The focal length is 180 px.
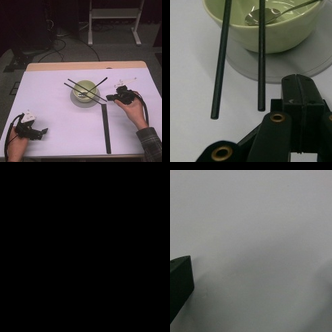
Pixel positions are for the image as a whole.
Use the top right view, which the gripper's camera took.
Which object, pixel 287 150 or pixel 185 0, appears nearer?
pixel 287 150

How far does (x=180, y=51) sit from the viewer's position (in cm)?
24.5

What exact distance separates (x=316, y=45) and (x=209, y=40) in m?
0.138

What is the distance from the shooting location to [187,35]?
0.258 meters

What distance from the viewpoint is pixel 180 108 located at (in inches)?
7.98

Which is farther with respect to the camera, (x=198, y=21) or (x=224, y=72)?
(x=198, y=21)

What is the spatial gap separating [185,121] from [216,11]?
117 mm

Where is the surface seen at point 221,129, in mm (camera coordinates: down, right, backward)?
(47, -27, -180)

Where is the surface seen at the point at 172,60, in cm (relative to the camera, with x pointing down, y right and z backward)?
(-2.6, -9.8, -24.0)

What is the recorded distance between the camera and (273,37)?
0.150 metres

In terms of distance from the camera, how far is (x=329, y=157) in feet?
0.208

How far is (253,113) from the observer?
17.9 centimetres

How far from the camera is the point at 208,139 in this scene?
0.584ft

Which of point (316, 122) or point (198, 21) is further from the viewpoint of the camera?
point (198, 21)

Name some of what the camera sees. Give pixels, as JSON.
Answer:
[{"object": "chopsticks", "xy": [261, 48]}]

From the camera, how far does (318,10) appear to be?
14.3 cm

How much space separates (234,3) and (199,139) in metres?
0.156
